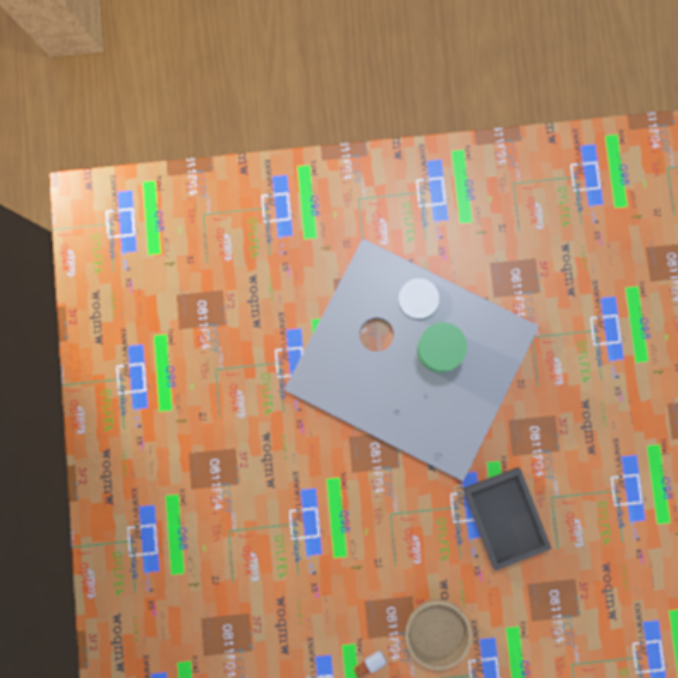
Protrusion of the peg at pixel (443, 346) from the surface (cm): 5
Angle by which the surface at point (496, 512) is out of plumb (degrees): 90
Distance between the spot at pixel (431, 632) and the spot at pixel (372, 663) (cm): 7
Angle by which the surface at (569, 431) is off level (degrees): 0
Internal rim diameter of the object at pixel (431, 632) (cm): 6
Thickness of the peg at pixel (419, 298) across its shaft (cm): 4
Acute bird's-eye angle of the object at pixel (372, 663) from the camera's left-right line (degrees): 31
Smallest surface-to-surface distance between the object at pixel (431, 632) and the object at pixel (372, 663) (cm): 3
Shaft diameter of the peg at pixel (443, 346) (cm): 5
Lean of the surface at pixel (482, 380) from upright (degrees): 90
